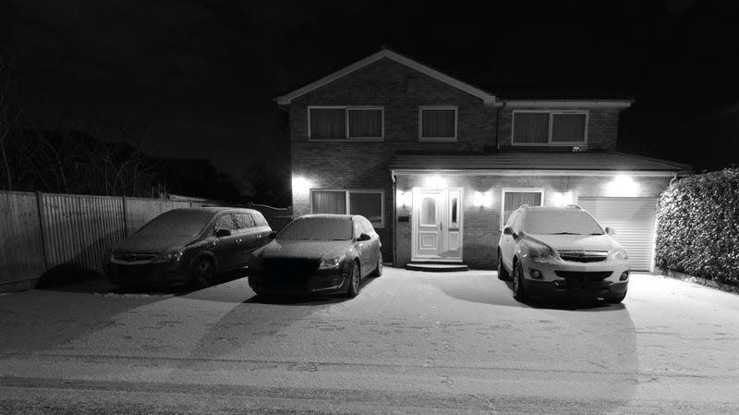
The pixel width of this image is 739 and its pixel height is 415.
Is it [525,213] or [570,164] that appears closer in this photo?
[525,213]

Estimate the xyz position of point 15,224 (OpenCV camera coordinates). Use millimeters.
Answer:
(-7399, 347, 7055)

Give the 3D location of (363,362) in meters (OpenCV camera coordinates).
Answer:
(-0.07, 1.84, 4.00)

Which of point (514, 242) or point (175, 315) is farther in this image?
point (514, 242)

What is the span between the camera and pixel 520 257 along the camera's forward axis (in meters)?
6.76

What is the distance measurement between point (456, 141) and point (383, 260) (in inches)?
195

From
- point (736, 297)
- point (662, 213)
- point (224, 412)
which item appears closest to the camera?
point (224, 412)

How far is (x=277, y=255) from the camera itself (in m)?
6.41

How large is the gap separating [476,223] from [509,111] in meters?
4.96

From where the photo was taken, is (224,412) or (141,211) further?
(141,211)

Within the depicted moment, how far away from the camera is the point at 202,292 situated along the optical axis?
713cm

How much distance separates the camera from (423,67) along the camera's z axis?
11922mm

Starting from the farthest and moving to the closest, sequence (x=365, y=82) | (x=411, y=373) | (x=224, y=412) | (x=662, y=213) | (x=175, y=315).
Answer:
(x=365, y=82) > (x=662, y=213) > (x=175, y=315) > (x=411, y=373) > (x=224, y=412)

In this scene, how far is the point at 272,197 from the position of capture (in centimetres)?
3938

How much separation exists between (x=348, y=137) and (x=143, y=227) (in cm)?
693

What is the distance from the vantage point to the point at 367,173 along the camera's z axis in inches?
476

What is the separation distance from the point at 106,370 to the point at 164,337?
2.97 feet

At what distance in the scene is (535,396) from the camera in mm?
3277

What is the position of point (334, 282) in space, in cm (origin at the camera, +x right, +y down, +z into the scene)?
(-66, 142, 642)

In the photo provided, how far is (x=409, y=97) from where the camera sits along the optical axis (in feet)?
39.5

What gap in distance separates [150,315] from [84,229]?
4753 millimetres

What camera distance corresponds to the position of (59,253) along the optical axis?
25.7 ft

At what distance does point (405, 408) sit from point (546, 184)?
917 cm
